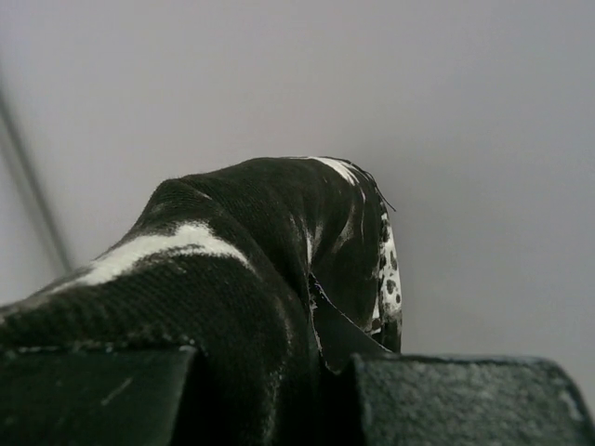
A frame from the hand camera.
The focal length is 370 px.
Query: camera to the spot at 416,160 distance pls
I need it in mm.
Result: 249
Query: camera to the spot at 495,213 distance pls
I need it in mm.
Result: 237
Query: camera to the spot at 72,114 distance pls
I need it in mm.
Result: 453
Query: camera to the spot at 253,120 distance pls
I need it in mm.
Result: 307
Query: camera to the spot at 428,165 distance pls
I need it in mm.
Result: 246
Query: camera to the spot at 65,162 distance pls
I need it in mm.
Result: 522
